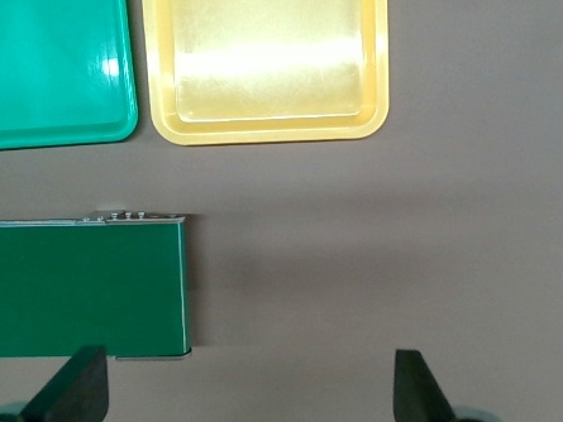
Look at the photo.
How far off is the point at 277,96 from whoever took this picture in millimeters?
562 millimetres
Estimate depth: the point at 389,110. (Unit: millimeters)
561 millimetres
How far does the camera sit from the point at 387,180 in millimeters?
578 millimetres
